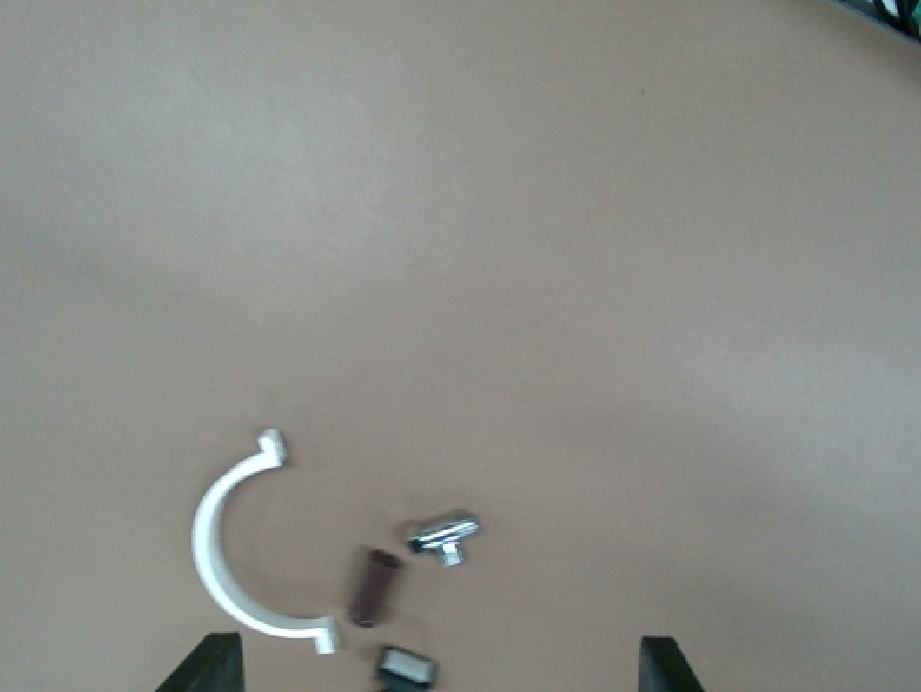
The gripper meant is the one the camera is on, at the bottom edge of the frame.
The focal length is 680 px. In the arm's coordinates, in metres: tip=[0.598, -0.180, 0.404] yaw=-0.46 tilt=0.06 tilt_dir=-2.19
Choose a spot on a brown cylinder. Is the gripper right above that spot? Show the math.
Brown cylinder: pixel (376, 588)
Going straight down, the gripper lands at: (475, 423)
Gap right in the picture ~ -0.087 m
Gap up in the picture ~ -0.137 m
Picture right, in the arm's axes = (cos(yaw), sin(yaw)) = (cos(-0.46), sin(-0.46)) = (0.896, -0.444)
Picture up, in the arm's axes = (-sin(yaw), cos(yaw)) = (0.444, 0.896)
Move = gap right * picture right + gap up * picture up = -0.087 * (0.896, -0.444) + (-0.137) * (0.444, 0.896) = (-0.139, -0.084) m
New position = tip + move = (0.598, -0.180) + (-0.139, -0.084) = (0.459, -0.264) m
Length of the move = sqrt((-0.139)**2 + (-0.084)**2) = 0.162 m
Lined up (within 0.02 m)? 0.162 >= 0.02, so no
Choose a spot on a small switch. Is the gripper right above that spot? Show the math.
Small switch: pixel (400, 675)
Going straight down, the gripper lands at: (475, 423)
Gap right in the picture ~ -0.070 m
Gap up in the picture ~ -0.215 m
Picture right, in the arm's axes = (cos(yaw), sin(yaw)) = (cos(-0.46), sin(-0.46)) = (0.896, -0.444)
Picture up, in the arm's axes = (-sin(yaw), cos(yaw)) = (0.444, 0.896)
Move = gap right * picture right + gap up * picture up = -0.070 * (0.896, -0.444) + (-0.215) * (0.444, 0.896) = (-0.158, -0.162) m
New position = tip + move = (0.598, -0.180) + (-0.158, -0.162) = (0.440, -0.342) m
Length of the move = sqrt((-0.158)**2 + (-0.162)**2) = 0.226 m
Lined up (within 0.02 m)? 0.226 >= 0.02, so no
